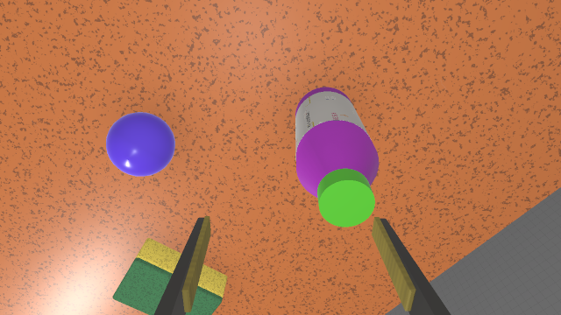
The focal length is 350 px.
How far back from the lens is the spot at <88, 47>?
Answer: 29.9 centimeters.
In terms of distance from the camera, does the spot at <173, 66> exceed the bottle seen at <335, 157>?
Answer: Yes.
Could you tell me how far apart the sponge seen at <155, 279> and the spot at <409, 220> really are?
Answer: 27.4 centimeters.
Which is the far one, the sponge seen at <155, 279> or the ball seen at <140, 143>?
Answer: The sponge.
From the camera, how far is the spot at <483, 1>?
Answer: 27.3 centimeters.
does the spot at <544, 240> sit further than 75 centimeters away from the lens
Answer: No.
